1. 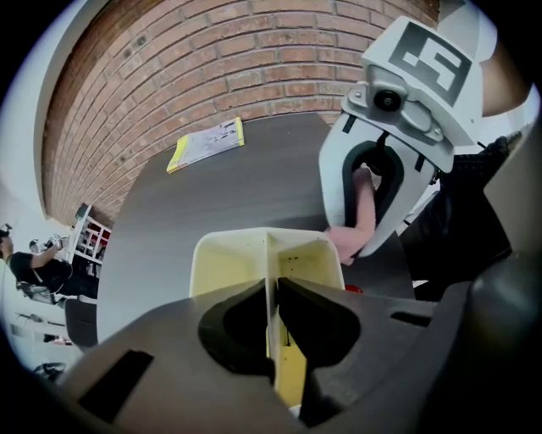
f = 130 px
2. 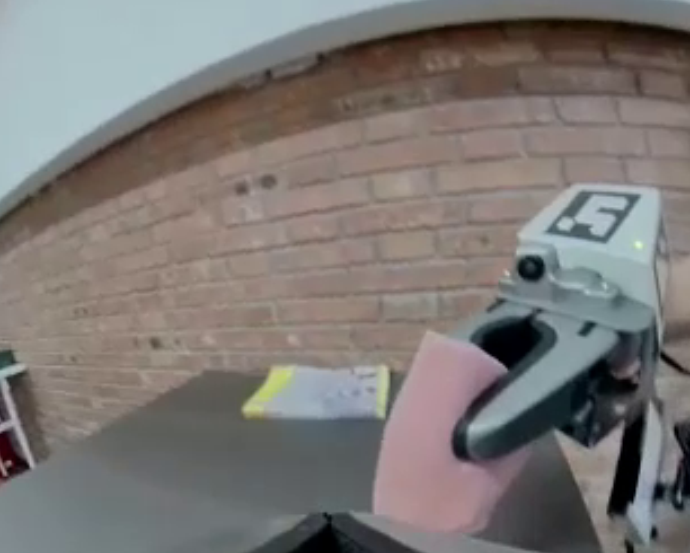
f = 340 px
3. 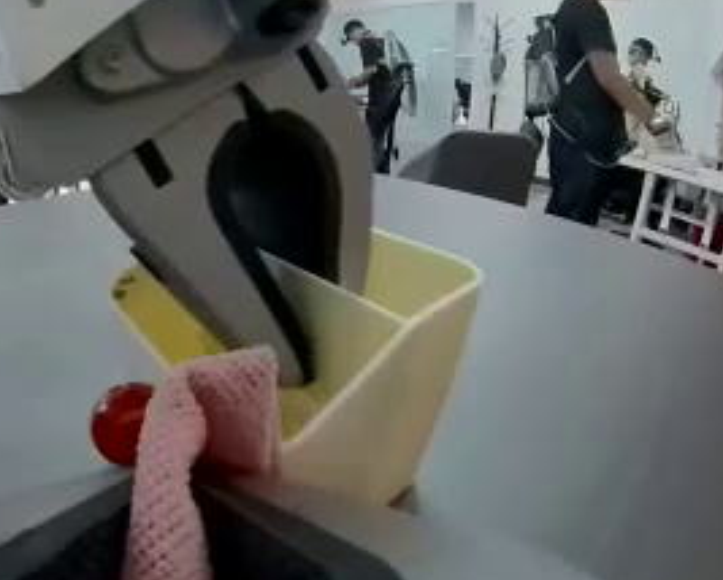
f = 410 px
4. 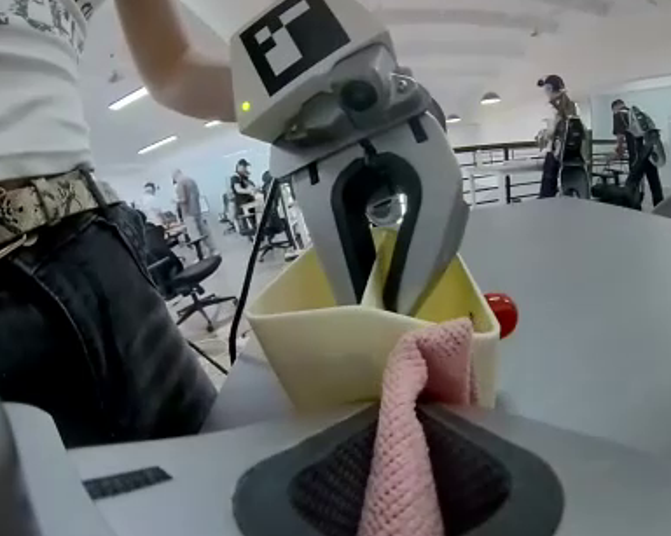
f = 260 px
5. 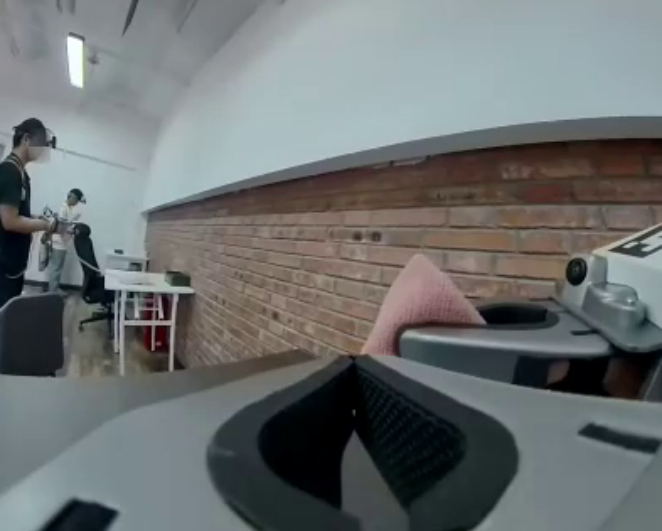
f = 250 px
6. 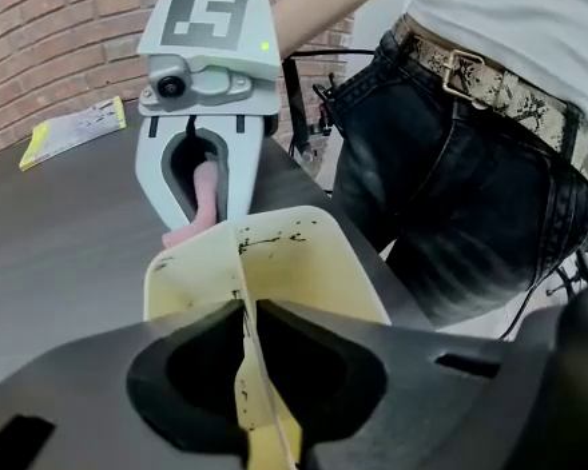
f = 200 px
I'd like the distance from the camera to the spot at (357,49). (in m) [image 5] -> 0.686
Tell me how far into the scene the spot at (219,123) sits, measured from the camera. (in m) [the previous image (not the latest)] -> 1.478
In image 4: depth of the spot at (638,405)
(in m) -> 0.080
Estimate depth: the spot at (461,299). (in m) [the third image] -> 0.146
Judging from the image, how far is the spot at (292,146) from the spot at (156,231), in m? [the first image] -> 0.388
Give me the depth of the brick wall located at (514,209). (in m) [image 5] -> 0.494
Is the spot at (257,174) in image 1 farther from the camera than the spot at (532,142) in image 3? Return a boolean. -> false
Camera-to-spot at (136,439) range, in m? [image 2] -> 0.496
